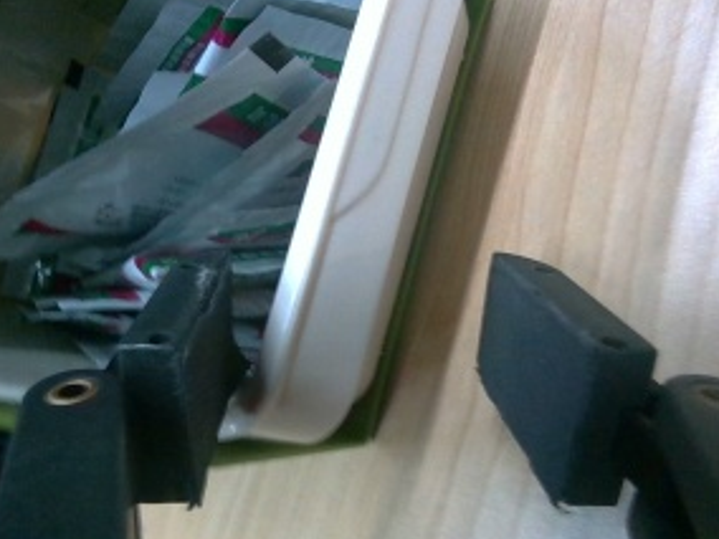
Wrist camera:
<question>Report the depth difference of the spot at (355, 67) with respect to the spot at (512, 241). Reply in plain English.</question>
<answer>That's about -1.6 inches.</answer>
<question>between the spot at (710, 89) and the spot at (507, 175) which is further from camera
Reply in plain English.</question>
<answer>The spot at (507, 175), it's more distant.</answer>
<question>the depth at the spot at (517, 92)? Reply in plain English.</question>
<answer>Estimated at 6.0 inches.</answer>
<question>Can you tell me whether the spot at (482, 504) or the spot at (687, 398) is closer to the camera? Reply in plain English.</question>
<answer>The nearer one is the spot at (687, 398).</answer>
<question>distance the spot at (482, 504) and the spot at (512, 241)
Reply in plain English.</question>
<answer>Just about 2.5 inches.</answer>
